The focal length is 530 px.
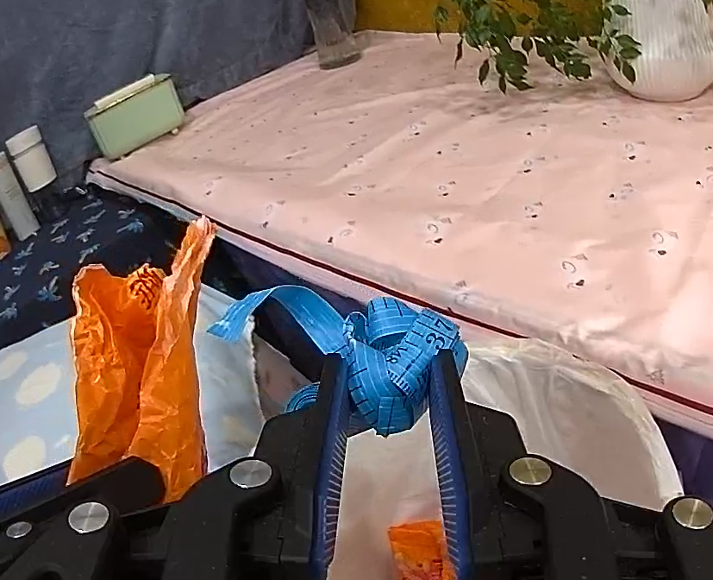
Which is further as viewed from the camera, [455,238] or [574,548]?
[455,238]

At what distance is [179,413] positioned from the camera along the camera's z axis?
5.89 inches

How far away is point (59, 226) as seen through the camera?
986 millimetres

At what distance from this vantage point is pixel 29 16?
2.789ft

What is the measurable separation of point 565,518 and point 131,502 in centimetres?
11.0

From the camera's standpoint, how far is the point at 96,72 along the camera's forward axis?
0.998 meters

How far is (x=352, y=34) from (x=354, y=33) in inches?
4.95

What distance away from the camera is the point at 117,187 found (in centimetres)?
89.9

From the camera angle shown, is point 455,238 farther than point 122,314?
Yes

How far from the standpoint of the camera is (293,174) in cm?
63.0

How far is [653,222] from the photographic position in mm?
366

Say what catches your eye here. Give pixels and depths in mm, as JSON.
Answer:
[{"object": "bag", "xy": [137, 375], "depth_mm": 156}, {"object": "bundled blue measuring tape", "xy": [401, 340], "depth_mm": 133}]

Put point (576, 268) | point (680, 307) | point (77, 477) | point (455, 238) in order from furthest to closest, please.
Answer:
point (455, 238) > point (576, 268) > point (680, 307) > point (77, 477)

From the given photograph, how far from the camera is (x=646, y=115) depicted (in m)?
0.515

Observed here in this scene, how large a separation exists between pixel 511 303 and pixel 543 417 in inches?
3.29

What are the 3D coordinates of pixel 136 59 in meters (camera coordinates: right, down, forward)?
(-0.498, -0.497, 1.040)

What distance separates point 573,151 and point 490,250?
0.605ft

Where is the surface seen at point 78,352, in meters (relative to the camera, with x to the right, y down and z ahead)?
(-0.087, 0.021, 0.151)
